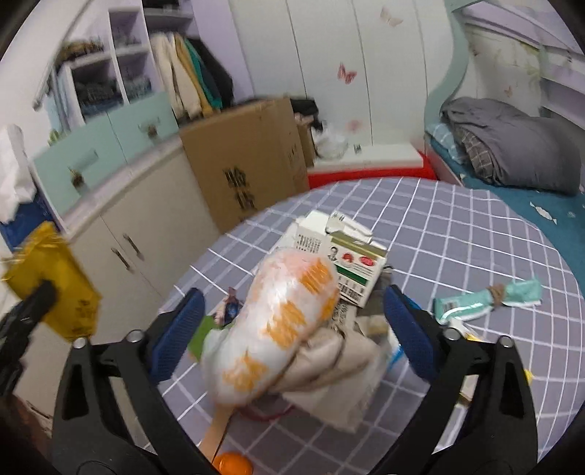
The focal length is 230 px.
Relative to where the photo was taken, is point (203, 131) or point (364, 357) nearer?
point (364, 357)

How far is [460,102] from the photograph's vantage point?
3.038 feet

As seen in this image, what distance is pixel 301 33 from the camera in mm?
1017

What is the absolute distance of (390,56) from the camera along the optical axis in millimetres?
997

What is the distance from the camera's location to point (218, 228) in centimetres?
118.2

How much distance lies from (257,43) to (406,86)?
0.983 m

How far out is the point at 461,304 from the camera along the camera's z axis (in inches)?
6.33

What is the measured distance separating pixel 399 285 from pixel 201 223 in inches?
40.48

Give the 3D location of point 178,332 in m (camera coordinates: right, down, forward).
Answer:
(-0.049, 0.045, 0.079)

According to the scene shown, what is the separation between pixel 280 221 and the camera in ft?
1.150

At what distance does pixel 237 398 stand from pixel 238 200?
979 millimetres

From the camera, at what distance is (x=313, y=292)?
130mm

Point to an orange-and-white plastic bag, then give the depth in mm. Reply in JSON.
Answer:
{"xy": [277, 325], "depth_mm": 115}

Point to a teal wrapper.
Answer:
[486, 299]

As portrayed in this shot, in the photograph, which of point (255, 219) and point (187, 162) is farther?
point (187, 162)

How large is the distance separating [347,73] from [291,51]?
38.3 centimetres

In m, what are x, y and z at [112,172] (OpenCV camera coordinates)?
(-0.708, -0.207, 0.652)

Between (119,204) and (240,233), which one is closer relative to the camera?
(240,233)

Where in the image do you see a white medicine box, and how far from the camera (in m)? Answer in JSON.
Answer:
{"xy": [353, 270], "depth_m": 0.171}

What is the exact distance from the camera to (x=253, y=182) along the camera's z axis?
94.8cm
